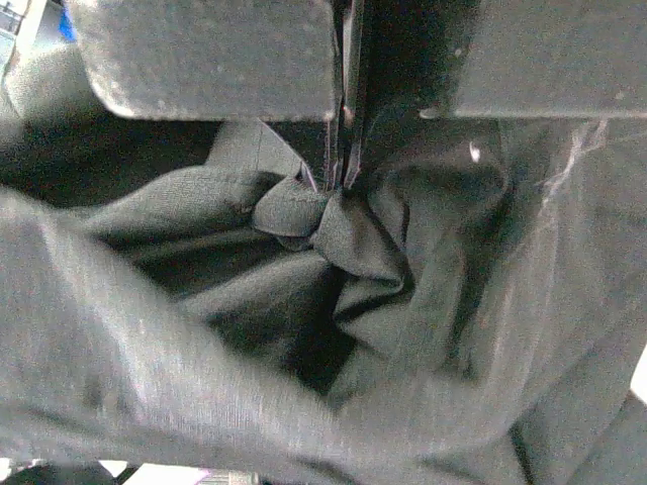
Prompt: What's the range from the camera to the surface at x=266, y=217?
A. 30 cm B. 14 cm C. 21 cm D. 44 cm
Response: B

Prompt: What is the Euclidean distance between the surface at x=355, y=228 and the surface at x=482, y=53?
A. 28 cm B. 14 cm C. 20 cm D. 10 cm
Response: D

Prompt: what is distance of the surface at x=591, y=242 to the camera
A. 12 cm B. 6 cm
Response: A

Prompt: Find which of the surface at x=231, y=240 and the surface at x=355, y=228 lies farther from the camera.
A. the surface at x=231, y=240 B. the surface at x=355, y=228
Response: A

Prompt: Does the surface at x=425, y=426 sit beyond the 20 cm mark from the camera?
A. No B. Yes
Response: A

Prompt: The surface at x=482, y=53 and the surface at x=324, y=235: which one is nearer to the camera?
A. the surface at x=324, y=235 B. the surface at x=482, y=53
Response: B

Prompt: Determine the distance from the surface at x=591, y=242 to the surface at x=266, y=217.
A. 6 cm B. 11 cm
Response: B

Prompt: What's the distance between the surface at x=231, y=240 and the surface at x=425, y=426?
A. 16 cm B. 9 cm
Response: B

